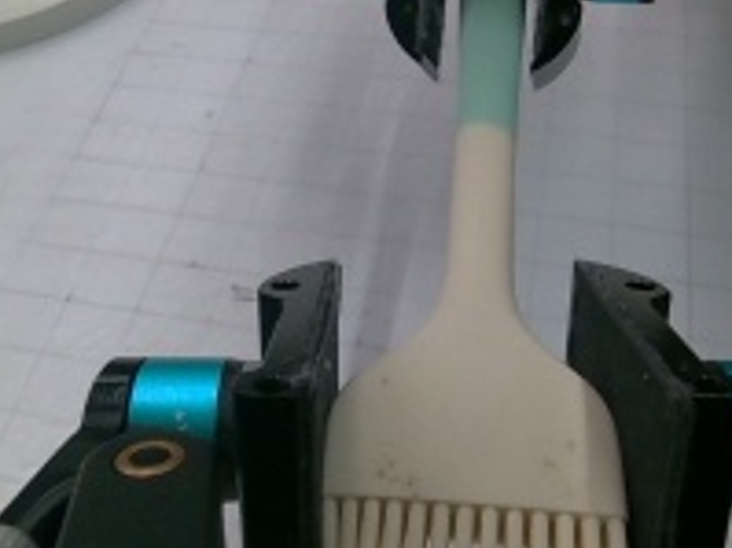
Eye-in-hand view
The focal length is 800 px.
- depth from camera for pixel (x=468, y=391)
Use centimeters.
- 9.5 centimeters
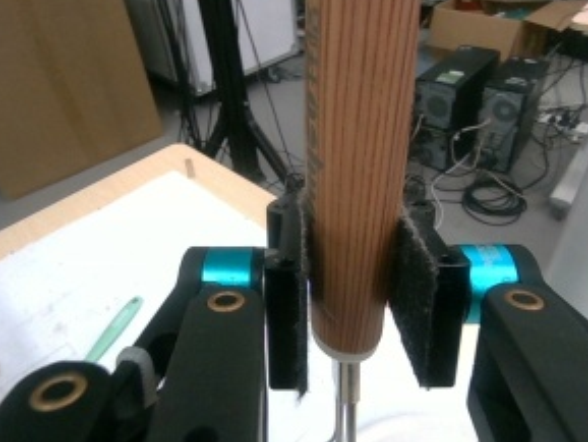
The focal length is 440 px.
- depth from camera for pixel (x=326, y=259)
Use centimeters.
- 9.5 centimeters
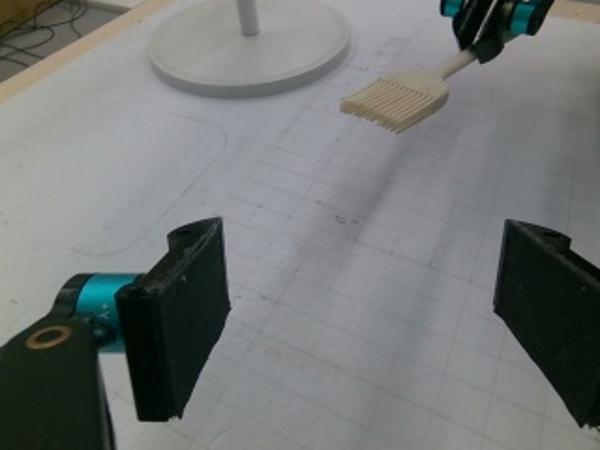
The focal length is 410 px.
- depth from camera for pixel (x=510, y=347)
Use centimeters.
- 20.3 centimeters
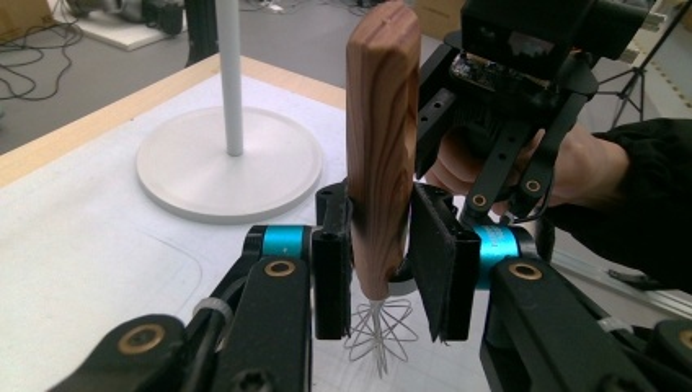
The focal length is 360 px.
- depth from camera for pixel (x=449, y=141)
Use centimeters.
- 20.7 centimeters
